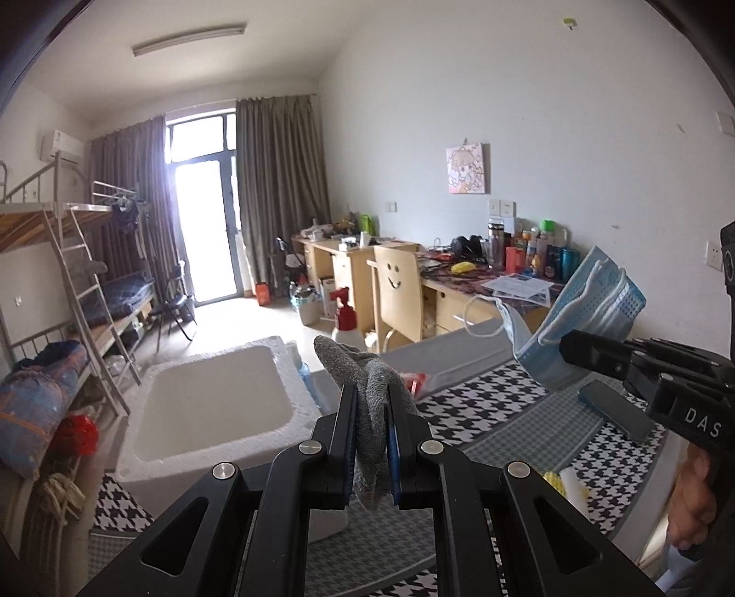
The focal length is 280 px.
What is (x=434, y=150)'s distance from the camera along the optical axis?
5.224 feet

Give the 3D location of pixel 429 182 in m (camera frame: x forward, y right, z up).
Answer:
(1.743, 0.409, 0.941)

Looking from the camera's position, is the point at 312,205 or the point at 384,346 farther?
the point at 312,205

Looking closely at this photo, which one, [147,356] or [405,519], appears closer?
[405,519]

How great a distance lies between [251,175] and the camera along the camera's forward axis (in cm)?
302.8

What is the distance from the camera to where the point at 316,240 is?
2656mm

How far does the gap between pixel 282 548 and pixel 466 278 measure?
44.82 inches

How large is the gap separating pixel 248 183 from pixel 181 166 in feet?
3.339

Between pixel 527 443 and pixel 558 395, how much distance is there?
0.143m

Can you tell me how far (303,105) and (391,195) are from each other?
229.1cm

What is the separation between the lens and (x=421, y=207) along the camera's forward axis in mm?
1901

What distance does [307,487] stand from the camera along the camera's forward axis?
0.068m

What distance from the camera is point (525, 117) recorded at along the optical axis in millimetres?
944

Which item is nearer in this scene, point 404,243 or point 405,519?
point 405,519

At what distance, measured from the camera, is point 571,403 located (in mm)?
375

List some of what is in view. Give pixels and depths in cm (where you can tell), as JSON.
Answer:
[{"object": "red-topped spray bottle", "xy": [347, 317], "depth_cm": 35.8}, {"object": "houndstooth cloth", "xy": [482, 413], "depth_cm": 39.5}, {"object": "yellow foam net", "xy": [558, 480]}, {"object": "grey sock", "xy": [367, 395], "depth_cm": 12.2}, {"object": "white foam box", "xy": [294, 399], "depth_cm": 21.2}, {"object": "dark phone", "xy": [615, 408]}]

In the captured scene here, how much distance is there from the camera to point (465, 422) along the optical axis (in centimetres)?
38.3

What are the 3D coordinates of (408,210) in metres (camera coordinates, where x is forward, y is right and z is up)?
(2.053, 0.302, 0.845)
